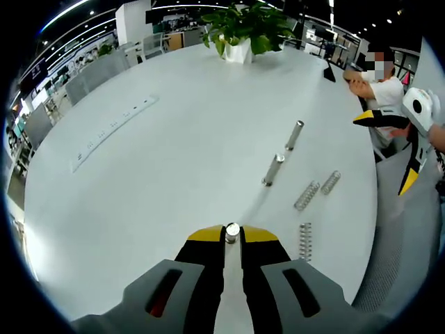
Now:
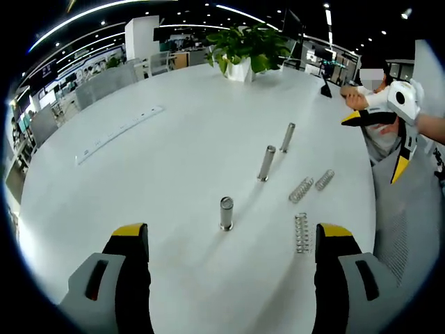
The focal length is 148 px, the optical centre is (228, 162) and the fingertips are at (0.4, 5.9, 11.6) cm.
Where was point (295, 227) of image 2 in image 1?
[299, 237]
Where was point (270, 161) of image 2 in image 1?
[277, 169]
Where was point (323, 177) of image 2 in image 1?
[329, 180]
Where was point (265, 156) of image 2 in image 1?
[271, 165]
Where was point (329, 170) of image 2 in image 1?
[336, 172]
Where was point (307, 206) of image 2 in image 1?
[312, 214]
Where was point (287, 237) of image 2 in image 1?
[292, 248]
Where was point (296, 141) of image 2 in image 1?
[302, 137]
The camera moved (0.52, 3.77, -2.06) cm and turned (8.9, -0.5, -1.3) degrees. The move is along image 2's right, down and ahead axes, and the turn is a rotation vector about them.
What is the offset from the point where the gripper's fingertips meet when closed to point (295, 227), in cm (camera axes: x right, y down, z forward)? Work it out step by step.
Same point in image 1: (299, 237)
Lens distortion: too large to triangulate
Depth ≈ 16.1 cm
Right of the camera ≈ 8.5 cm
Down from the camera ≈ 8.2 cm
Offset = (right, down, depth) - fingertips = (8.5, 8.2, 16.1) - (0.4, 5.9, 11.6) = (8.1, 2.3, 4.5) cm
Between the fingers? no
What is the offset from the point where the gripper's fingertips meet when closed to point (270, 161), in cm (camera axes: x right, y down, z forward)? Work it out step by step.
Same point in image 1: (277, 169)
Lens distortion: small
With the camera's turn undone = (277, 169) rotated by (-8.9, 0.5, 1.3) degrees = (279, 194)
Shift in y = 194 - 161 = 33 px
Pixels from centre = 194 - 162 = 32 px
Depth = (focal length × move down - pixels from centre × move ahead) / shift = (148 × 3.77 - 32 × (-2.06)) / 33 = (557.96 - (-65.92)) / 33 = 623.88 / 33 = 18.9 cm
Right of the camera ≈ 5.6 cm
Down from the camera ≈ -0.2 cm
Offset = (right, down, depth) - fingertips = (5.6, -0.2, 18.9) - (0.4, 5.9, 11.6) = (5.2, -6.1, 7.3) cm
Between the fingers? no
